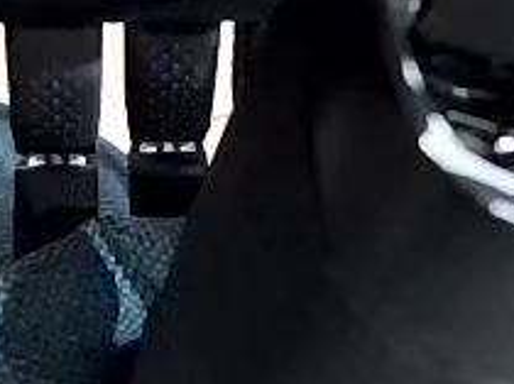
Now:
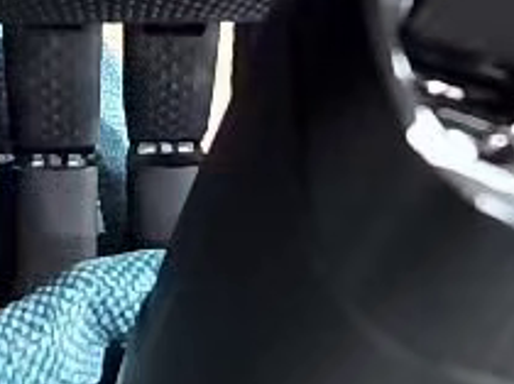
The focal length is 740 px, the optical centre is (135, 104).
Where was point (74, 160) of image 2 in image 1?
moved
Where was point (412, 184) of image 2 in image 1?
on the gripper
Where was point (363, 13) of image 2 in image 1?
on the gripper
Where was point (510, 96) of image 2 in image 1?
on the gripper
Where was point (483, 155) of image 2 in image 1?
on the gripper
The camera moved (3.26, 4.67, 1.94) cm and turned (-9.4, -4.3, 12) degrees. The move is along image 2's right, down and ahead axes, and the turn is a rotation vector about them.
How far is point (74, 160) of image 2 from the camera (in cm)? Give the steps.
Same point in image 1: it moved, so can't triangulate
Estimated depth ≈ 12.0 cm
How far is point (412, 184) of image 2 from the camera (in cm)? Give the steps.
Same point in image 1: it moves with the camera, so can't triangulate
Estimated depth ≈ 5.9 cm
